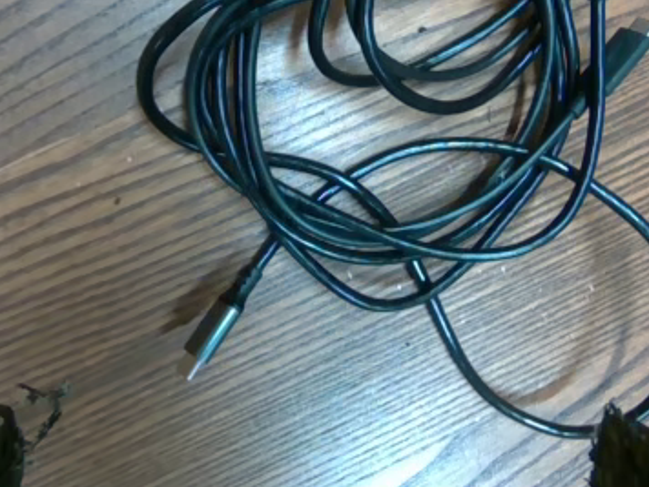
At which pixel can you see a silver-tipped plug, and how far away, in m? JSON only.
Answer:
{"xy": [216, 331], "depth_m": 0.197}

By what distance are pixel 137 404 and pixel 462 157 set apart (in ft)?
0.488

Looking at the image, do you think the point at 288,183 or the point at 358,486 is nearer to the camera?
the point at 288,183

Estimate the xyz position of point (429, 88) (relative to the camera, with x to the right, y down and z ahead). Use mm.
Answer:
(37, -56, 212)

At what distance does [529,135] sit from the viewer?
0.209m

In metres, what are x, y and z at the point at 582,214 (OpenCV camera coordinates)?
(0.100, -0.011, 0.231)

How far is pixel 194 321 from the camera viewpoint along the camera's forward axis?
0.212 meters

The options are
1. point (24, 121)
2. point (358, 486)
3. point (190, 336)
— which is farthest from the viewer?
point (358, 486)

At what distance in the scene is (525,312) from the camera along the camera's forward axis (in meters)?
0.234

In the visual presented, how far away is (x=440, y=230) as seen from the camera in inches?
8.66

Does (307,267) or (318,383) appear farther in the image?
(318,383)

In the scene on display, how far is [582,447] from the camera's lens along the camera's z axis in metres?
0.250

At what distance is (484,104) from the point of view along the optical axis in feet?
0.711

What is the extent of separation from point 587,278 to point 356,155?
4.18 inches

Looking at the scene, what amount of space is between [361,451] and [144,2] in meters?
0.181

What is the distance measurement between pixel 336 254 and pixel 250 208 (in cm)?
3.5

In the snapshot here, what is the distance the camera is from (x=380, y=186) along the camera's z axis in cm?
21.6

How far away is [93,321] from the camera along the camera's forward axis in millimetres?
206
